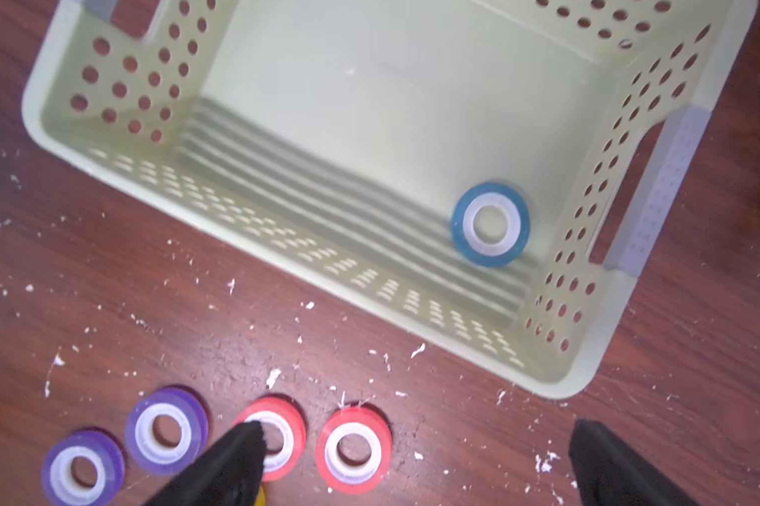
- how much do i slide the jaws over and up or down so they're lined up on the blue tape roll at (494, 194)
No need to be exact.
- 6 cm to the right, 2 cm up
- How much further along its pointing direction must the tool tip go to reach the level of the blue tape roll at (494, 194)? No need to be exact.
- 17 cm
